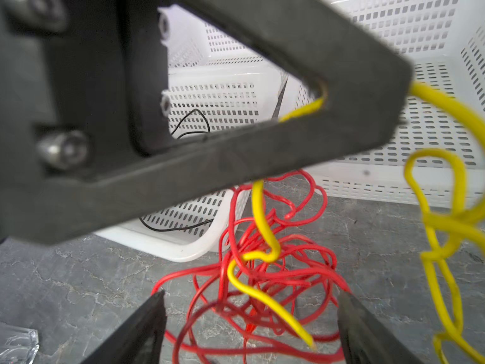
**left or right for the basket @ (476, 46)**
Right for the basket @ (476, 46).

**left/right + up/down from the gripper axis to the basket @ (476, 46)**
The gripper should go 0.326 m right and 0.113 m up.

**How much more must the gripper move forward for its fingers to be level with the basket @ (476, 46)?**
Close to 0.287 m.

